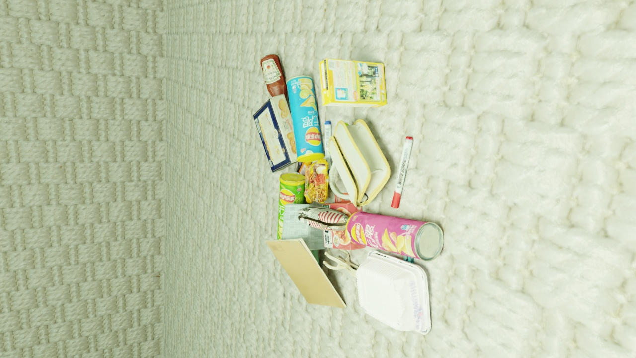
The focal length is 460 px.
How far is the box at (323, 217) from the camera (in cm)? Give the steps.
Opposite edges: (298, 210), (346, 226)
True size across the line of sight ~ 11.2 cm
Size in pixels = sqrt((346 - 298)**2 + (226 - 210)**2) = 51 px
Depth = focal length * true size / size in pixels = 460 * 11.2 / 51 = 101.0 cm
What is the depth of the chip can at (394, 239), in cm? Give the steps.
Opposite edges: (345, 228), (443, 243)
True size across the line of sight ~ 19.1 cm
Size in pixels = sqrt((443 - 345)**2 + (243 - 228)**2) = 99 px
Depth = focal length * true size / size in pixels = 460 * 19.1 / 99 = 88.7 cm
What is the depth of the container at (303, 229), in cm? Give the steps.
Opposite edges: (308, 204), (309, 249)
True size across the line of sight ~ 11.2 cm
Size in pixels = sqrt((309 - 308)**2 + (249 - 204)**2) = 45 px
Depth = focal length * true size / size in pixels = 460 * 11.2 / 45 = 114.5 cm
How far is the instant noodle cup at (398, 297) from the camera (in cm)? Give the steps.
Opposite edges: (393, 256), (393, 328)
True size across the line of sight ~ 14.1 cm
Size in pixels = 328 - 256 = 72 px
Depth = focal length * true size / size in pixels = 460 * 14.1 / 72 = 90.1 cm
